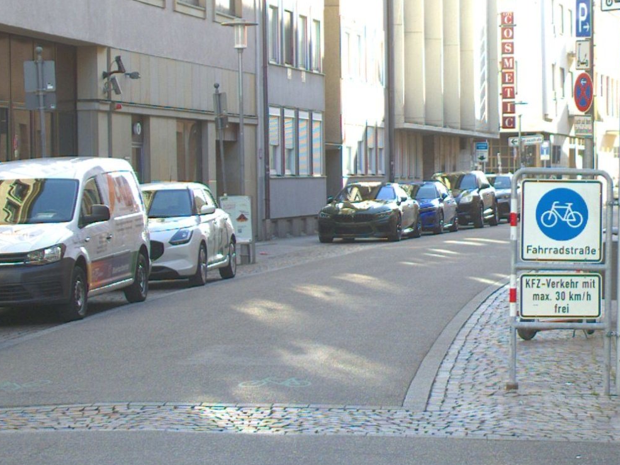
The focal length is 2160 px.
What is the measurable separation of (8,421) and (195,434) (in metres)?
1.81

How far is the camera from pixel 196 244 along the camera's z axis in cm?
2984

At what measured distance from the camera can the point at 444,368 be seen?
17.4 m

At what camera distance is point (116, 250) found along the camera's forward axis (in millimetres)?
24578

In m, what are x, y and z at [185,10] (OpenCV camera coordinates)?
(-2.49, -4.39, 43.03)

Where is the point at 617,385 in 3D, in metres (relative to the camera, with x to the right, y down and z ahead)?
(2.31, 1.14, 16.11)

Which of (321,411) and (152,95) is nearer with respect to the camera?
(321,411)

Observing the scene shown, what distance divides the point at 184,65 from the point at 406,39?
2410cm

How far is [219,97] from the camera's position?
45329 mm

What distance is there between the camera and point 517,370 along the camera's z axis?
1703 cm

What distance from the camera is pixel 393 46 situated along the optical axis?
211 feet

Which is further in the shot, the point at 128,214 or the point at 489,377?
the point at 128,214

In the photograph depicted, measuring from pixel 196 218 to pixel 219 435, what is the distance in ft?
57.7

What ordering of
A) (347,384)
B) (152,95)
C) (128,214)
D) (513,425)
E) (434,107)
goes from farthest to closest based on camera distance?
(434,107) → (152,95) → (128,214) → (347,384) → (513,425)

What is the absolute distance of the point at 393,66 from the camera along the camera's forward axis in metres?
64.3

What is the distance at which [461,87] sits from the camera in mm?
73868

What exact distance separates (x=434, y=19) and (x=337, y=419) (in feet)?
188

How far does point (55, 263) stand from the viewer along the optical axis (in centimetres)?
2339

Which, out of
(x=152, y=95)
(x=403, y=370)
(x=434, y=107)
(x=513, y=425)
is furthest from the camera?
(x=434, y=107)

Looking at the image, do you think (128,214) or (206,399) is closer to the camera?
(206,399)

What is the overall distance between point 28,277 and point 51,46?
542 inches

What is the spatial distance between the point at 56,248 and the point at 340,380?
25.7 ft

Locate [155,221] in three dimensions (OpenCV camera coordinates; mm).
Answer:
(-1902, -129, 26596)
